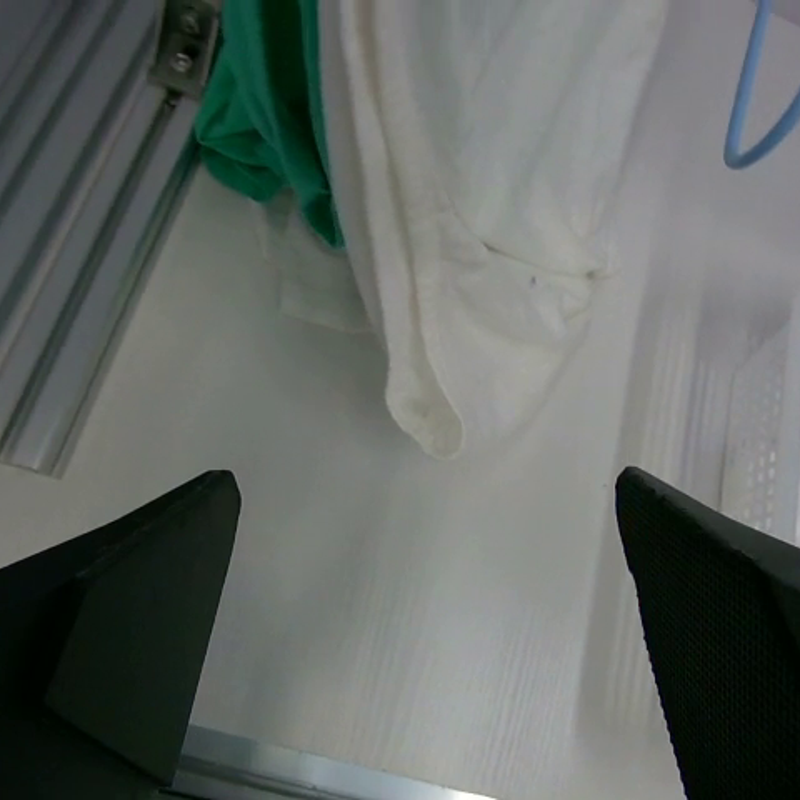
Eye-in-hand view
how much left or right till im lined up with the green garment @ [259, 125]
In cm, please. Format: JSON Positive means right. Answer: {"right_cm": -7}
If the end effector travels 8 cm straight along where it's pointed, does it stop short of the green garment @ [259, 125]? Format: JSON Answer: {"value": true}
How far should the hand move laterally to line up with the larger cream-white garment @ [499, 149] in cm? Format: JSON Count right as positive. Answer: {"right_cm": 4}
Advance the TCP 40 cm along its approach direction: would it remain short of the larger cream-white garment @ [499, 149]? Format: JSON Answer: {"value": false}
